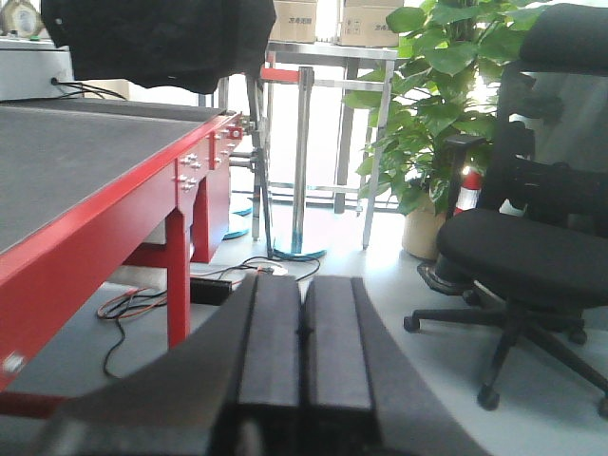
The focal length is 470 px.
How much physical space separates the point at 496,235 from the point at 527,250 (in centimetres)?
10.8

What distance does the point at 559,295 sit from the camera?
1.167 m

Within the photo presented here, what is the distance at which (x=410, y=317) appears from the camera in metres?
1.707

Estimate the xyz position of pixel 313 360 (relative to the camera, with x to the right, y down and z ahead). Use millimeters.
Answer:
(3, 27, 81)

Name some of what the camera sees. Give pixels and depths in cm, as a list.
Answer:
- red table [91,203]: 57.7 cm

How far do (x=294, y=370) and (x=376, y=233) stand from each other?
2560mm

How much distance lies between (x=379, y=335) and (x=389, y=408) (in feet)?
0.068

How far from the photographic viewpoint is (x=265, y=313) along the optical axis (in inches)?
3.77

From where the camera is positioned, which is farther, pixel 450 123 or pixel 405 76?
pixel 405 76

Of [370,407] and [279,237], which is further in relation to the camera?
[279,237]

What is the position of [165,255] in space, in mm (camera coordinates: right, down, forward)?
(-259, 99, 943)

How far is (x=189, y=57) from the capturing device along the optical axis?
3.682 ft

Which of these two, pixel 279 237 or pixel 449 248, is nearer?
pixel 449 248

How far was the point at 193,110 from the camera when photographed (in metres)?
1.312

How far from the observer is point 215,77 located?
3.878 feet

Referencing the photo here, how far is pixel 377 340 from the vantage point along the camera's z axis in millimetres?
88

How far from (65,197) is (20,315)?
20.5 centimetres

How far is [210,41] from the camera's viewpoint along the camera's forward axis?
43.46 inches
